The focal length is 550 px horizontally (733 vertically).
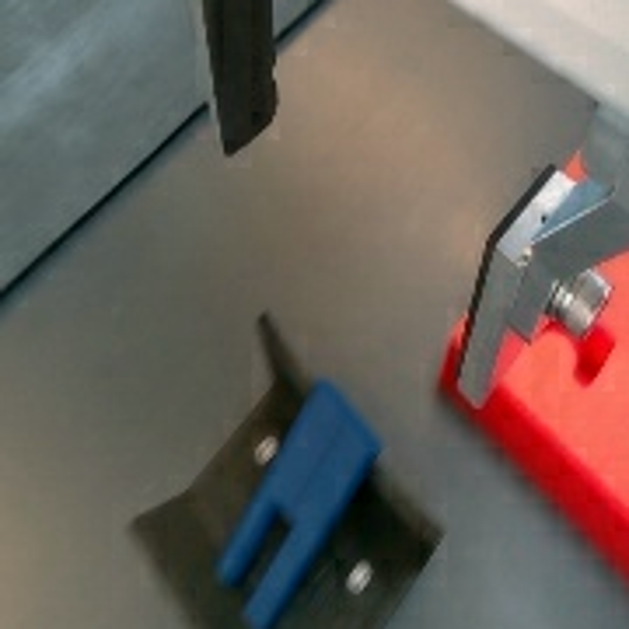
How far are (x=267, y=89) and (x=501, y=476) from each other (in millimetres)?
238

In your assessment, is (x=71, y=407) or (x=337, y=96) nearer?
(x=71, y=407)

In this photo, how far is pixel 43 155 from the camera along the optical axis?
0.375 m

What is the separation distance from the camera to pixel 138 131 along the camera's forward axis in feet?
1.311

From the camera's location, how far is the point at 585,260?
3.77 inches

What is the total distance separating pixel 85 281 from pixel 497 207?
0.947ft

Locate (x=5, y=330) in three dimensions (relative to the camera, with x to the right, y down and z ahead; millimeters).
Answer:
(-208, 8, 369)

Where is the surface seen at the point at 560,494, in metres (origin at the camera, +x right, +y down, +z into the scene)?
(0.137, 0.075, 0.297)

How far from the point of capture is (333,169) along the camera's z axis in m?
0.400

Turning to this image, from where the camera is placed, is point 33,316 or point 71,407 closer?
point 71,407

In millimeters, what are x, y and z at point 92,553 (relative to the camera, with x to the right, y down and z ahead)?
(-129, 105, 315)

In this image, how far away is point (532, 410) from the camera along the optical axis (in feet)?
0.912

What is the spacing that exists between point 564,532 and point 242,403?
0.197 meters

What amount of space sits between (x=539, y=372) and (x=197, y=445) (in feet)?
0.658

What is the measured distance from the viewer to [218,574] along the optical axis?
0.954ft

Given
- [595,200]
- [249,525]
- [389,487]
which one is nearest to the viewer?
[595,200]

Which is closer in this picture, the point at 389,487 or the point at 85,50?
the point at 389,487

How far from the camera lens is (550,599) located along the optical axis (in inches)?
11.48

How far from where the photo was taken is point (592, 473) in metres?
0.265

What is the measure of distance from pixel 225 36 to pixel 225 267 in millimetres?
244

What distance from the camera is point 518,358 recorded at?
28.8 centimetres

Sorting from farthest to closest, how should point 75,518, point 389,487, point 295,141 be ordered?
point 295,141 > point 75,518 > point 389,487

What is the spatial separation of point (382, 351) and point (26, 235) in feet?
0.813
